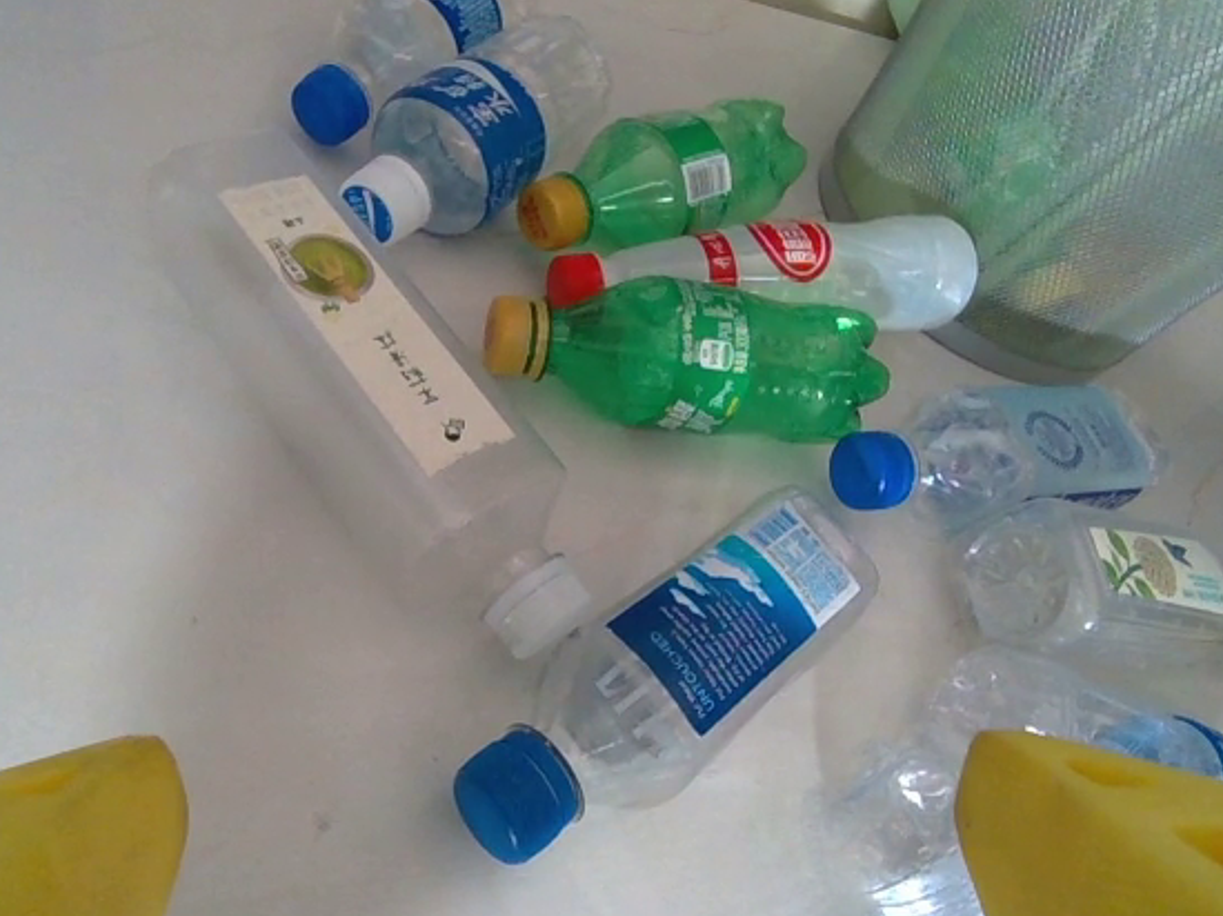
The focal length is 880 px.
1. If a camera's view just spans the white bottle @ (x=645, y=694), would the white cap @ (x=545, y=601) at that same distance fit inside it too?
Yes
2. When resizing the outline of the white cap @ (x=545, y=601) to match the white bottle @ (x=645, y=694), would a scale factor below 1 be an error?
Yes
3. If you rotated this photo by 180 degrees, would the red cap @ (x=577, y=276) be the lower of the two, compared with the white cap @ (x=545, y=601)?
Yes
